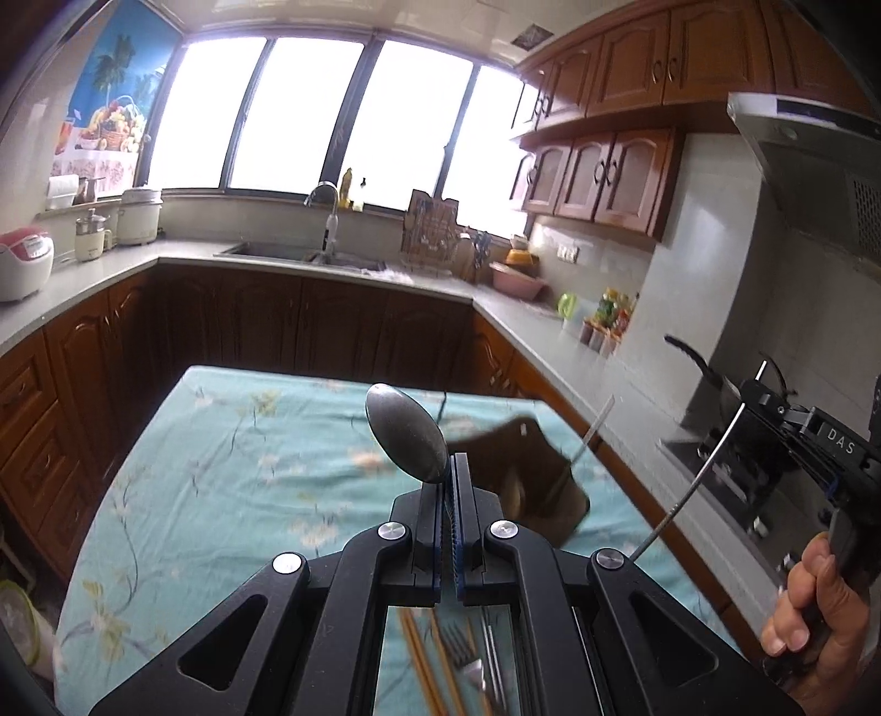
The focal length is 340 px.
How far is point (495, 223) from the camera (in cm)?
214.5
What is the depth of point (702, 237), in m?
0.76
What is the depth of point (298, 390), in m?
0.61
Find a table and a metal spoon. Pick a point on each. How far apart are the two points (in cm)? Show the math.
Table: pixel (232, 468), depth ~ 39.7 cm
Metal spoon: pixel (406, 433), depth ~ 10.0 cm
Gap in the image plane ~ 30.4 cm
Depth gap = 39.7 - 10.0 = 29.7 cm
Total distance = sqrt(gap in the image plane**2 + depth gap**2) = sqrt(30.4**2 + 29.7**2) = 42.5 cm
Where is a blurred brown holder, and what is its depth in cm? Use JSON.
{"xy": [529, 468], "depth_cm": 36.1}
